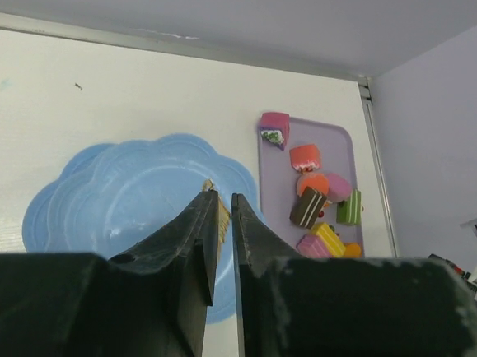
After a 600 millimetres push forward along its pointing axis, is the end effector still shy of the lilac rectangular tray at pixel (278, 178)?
no
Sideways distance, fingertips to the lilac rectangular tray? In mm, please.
right 78 millimetres
